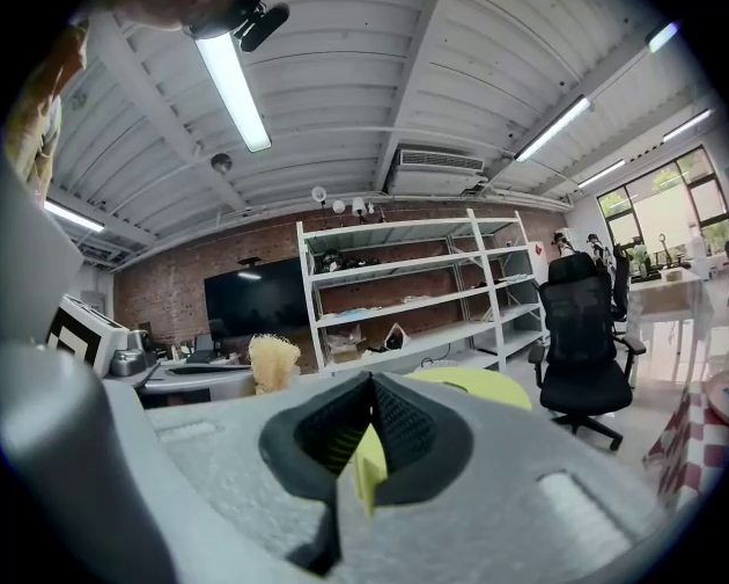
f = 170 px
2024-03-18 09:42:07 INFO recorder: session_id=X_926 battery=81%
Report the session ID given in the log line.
The session ID is X_926.

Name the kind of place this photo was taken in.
It was taken indoors in a workshop or office-like room with a brick wall and a white ceiling.

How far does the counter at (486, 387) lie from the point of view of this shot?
0.53 m

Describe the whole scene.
A gripper with dark, textured fingers fills the foreground, with something yellow-green showing between and behind them. Beyond it are white metal shelves, a large dark screen on a brick wall and a black office chair. Long strip lights and an air conditioning unit are mounted on the ceiling, and there are windows at the right.

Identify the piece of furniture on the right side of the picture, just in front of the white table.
It is a black office chair with armrests and a headrest.

